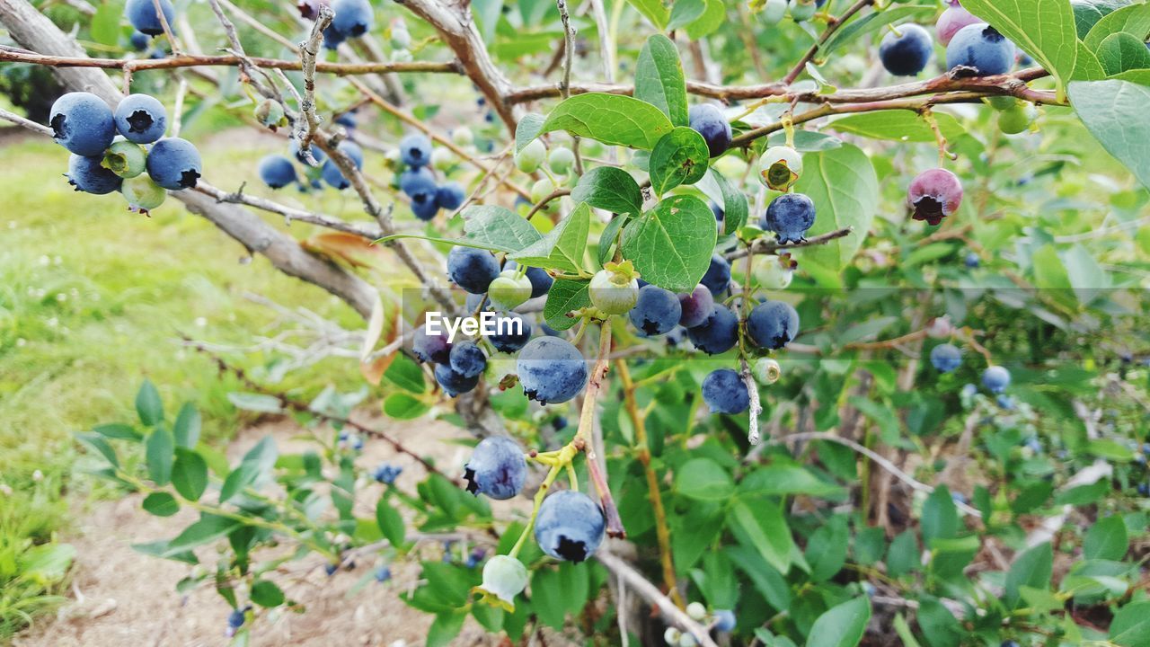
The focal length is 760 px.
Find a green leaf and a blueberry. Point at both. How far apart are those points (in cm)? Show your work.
Green leaf: at (897, 126), depth ≈ 19.4 cm
Blueberry: at (570, 527), depth ≈ 14.9 cm
Offset in the image plane ≈ 12.2 cm
Depth offset = 19.4 − 14.9 = 4.5 cm
Straight-line distance = √(offset in the image plane² + depth offset²) = √(12.2² + 4.5²) = 13.0 cm
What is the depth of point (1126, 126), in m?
0.13
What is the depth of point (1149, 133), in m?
0.13
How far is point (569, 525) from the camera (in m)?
0.15
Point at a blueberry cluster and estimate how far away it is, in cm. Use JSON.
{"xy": [123, 148], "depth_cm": 17.5}
